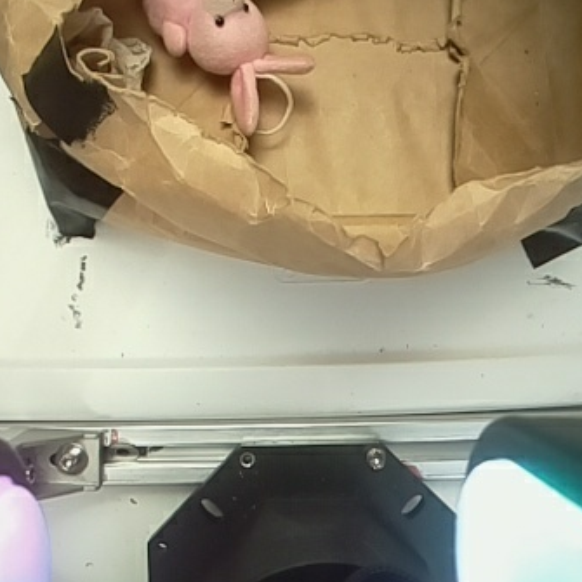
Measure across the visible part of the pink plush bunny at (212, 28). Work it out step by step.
Real span ~ 4.4 cm
Edge pixels: (172, 55), (252, 3)
Span in pixels = sqrt((252 - 172)**2 + (55 - 3)**2) = 95 px
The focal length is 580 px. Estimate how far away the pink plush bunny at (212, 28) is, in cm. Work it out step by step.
Depth = focal length * real span / span in pixels = 580 * 4.4 / 95 = 26.9 cm
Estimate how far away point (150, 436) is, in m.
0.279
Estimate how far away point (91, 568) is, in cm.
28.3
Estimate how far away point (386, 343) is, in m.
0.277
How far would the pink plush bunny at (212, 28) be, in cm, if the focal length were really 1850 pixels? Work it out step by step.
Depth = focal length * real span / span in pixels = 1850 * 4.4 / 95 = 85.7 cm
